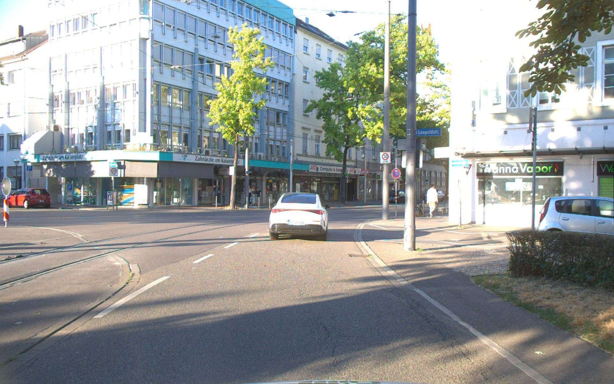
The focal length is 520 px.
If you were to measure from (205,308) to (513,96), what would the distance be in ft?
71.0

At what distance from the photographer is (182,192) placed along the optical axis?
4219 cm

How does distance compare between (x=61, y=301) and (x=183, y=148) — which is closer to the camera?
(x=61, y=301)

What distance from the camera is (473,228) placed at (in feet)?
75.8

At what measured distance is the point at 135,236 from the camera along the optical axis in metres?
16.7

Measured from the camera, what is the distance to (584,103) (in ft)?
75.4

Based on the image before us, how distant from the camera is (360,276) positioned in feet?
31.4

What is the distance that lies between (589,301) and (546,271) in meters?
1.93

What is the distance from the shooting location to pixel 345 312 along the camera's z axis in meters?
6.68

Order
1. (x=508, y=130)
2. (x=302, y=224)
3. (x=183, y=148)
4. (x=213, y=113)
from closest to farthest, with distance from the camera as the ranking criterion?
(x=302, y=224)
(x=508, y=130)
(x=213, y=113)
(x=183, y=148)

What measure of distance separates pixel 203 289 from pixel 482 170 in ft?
66.0

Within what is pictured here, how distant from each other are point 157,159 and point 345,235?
2199 cm

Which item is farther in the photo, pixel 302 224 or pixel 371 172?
pixel 371 172

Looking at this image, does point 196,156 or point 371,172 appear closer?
point 196,156

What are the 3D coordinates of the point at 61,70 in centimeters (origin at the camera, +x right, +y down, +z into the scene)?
(-2153, -966, 4436)

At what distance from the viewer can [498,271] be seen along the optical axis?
1003cm

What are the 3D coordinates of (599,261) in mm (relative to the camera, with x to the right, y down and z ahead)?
(4451, 1068, 7997)

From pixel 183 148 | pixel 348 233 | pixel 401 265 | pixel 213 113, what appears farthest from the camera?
pixel 183 148

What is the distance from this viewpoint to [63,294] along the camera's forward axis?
290 inches

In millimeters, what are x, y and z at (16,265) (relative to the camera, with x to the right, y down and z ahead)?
(-5799, 1438, 10146)

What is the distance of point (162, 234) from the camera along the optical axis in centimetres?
1758

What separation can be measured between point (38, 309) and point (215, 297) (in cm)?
224

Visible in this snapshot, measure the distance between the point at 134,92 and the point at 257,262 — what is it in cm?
3237
